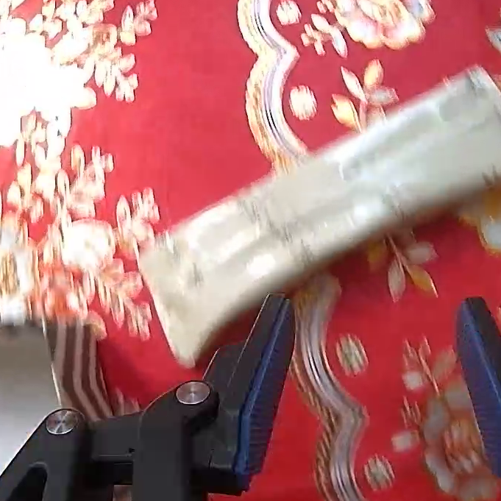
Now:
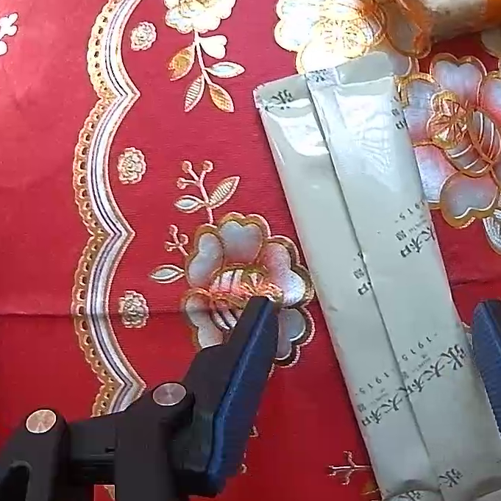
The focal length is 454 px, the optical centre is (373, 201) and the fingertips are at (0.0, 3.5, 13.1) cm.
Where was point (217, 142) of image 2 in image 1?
[430, 322]
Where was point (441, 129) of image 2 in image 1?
out of view
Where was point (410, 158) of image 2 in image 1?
out of view
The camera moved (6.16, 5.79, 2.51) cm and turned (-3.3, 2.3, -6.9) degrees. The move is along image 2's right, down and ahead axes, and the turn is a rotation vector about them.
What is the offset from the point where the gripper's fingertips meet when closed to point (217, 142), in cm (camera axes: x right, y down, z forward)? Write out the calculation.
Same point in image 1: (430, 322)
Lens distortion: small
Corrected for the turn = (430, 322) rotated by (3.3, -2.3, 6.9) degrees = (398, 299)
Disparity in x = 398 − 217 = 181 px
Pixels from centre = 398 − 373 = 25 px
Depth = (focal length × move right − pixels from centre × move ahead) / disparity = (454 × 6.16 − 25 × 2.51) / 181 = (2796.64 − 62.75) / 181 = 2733.89 / 181 = 15.1 cm
Right of the camera ≈ -5.4 cm
Down from the camera ≈ -2.1 cm
From the fingertips = (right, down, depth) − fingertips = (-5.4, -2.1, 15.1) − (0.0, 3.5, 13.1) = (-5.4, -5.6, 2.0) cm
Is that point where the fingertips would close? no
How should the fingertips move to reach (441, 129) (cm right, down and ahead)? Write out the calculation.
Same point in image 1: out of view, so can't triangulate
Depth by eye ≈ 15.9 cm
Right of the camera = (x − centre x) × depth / focal length = (441 − 373) × 15.9 / 454 = 2.4 cm
Down from the camera = (y − centre y) × depth / focal length = (129 − 201) × 15.9 / 454 = -2.5 cm
From the fingertips = (right, down, depth) − fingertips = (2.4, -2.5, 15.9) − (0.0, 3.5, 13.1) = (2.4, -6.0, 2.8) cm
Is that point where the fingertips would close? no
